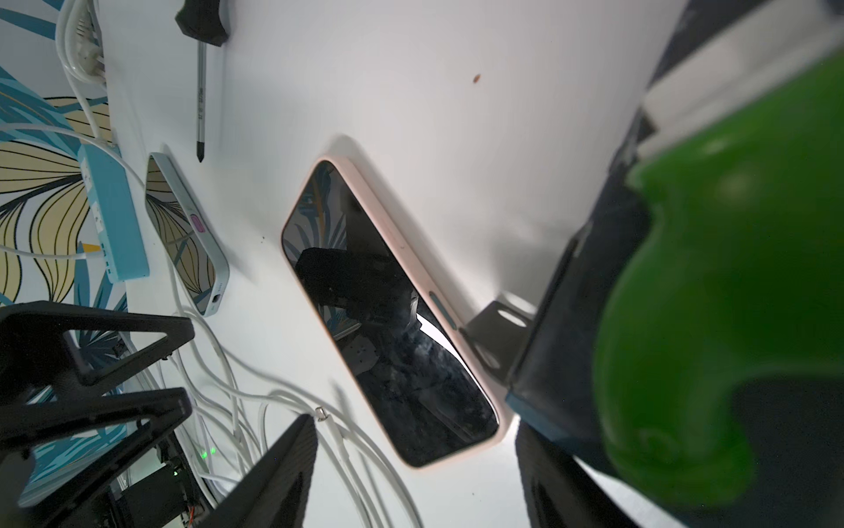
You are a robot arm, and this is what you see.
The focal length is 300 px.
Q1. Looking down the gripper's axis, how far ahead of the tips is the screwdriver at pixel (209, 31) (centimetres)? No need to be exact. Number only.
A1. 16

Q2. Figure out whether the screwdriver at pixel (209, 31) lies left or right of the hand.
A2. left

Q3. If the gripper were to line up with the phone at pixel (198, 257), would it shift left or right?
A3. left

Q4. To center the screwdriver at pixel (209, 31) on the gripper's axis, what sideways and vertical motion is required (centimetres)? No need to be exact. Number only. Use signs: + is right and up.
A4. [-13, 12]

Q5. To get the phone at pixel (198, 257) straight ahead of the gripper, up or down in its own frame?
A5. down

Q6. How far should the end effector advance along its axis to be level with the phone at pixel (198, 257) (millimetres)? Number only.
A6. 171

